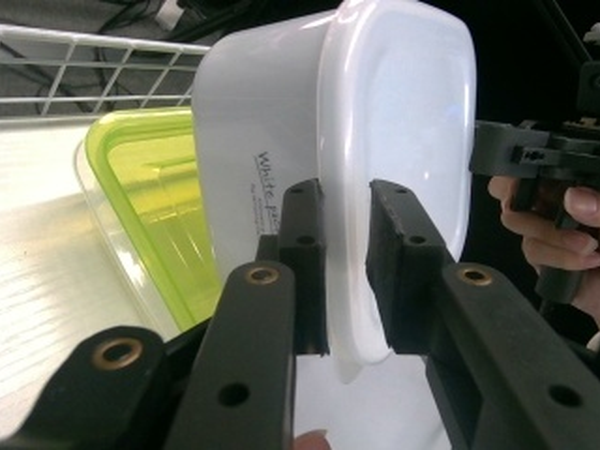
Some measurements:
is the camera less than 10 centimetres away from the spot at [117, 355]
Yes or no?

Yes.

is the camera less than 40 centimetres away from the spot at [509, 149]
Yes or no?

Yes.

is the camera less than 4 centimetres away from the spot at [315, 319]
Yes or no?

No.

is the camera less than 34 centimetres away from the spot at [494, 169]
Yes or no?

Yes.

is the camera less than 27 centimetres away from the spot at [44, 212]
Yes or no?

Yes.

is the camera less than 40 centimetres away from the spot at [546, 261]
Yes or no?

Yes.

